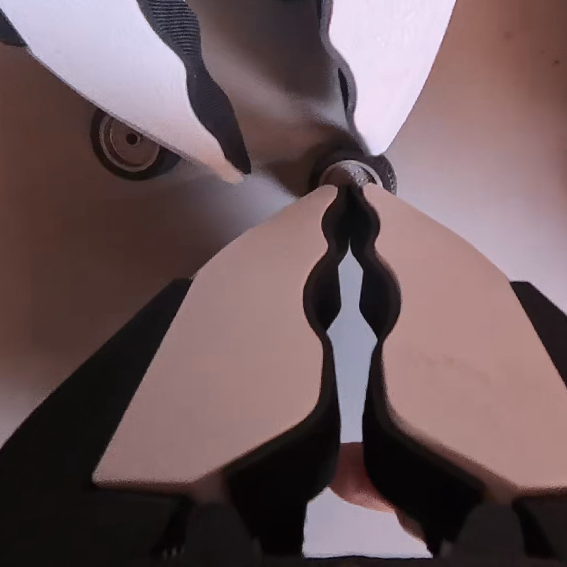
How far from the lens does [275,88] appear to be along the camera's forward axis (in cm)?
14.7

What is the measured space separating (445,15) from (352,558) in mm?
84

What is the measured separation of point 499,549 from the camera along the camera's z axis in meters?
0.057

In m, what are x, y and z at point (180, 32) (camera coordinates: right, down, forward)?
(-0.018, -0.047, 0.098)

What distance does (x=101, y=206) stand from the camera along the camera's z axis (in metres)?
0.176

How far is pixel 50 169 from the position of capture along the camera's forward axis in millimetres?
175

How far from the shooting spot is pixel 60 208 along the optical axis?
7.06 inches

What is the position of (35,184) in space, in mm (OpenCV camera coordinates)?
(-76, -33, 178)

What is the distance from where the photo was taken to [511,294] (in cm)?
8.8

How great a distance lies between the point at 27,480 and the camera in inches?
2.81

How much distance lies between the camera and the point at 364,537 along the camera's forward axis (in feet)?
0.654

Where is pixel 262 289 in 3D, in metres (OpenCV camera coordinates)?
(-0.003, 0.000, 0.095)

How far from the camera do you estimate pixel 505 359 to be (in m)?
0.077
